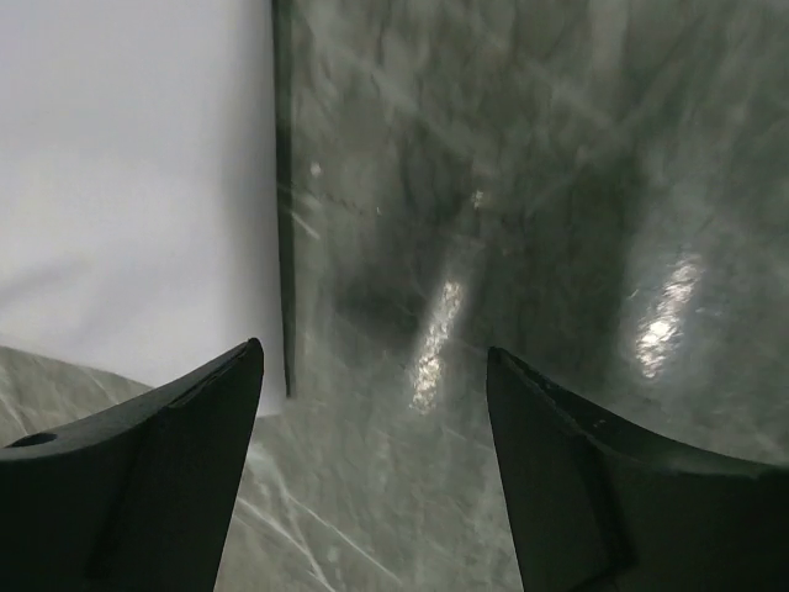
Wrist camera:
Viewed in portrait after an anticlockwise quarter-turn, does the white cloth at [141, 258] lie toward the top or bottom? Bottom.
Which side should I shove the white cloth at [141, 258] from, left or right, so it slides out of the frame across the closer side edge? Right.
